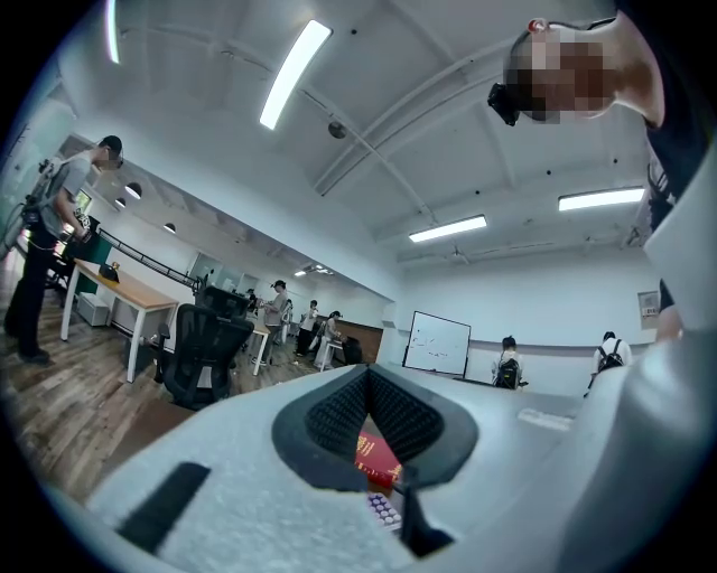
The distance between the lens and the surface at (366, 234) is 3.73m.
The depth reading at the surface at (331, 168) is 2.38m.
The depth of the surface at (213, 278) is 4.15m.
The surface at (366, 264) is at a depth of 3.67m.
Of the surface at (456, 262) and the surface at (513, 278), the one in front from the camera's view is the surface at (513, 278).
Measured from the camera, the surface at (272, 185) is 2.43m away.
